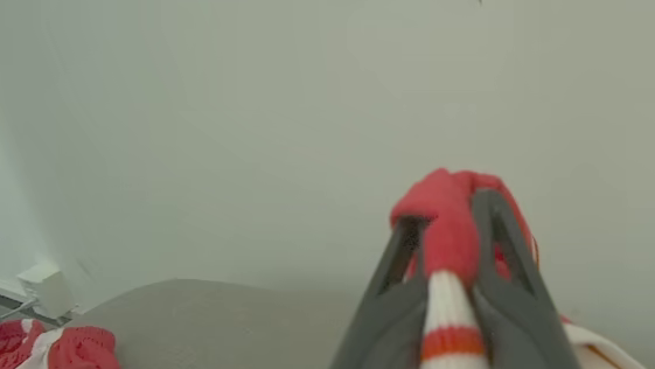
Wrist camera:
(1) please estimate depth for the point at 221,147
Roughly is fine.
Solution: approx. 723 mm
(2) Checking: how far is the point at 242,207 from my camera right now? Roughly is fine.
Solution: approx. 743 mm
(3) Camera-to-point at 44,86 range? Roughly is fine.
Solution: approx. 897 mm
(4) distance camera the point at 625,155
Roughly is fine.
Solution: approx. 431 mm
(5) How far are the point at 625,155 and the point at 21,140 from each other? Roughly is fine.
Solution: approx. 887 mm
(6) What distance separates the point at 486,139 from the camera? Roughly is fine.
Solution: approx. 505 mm
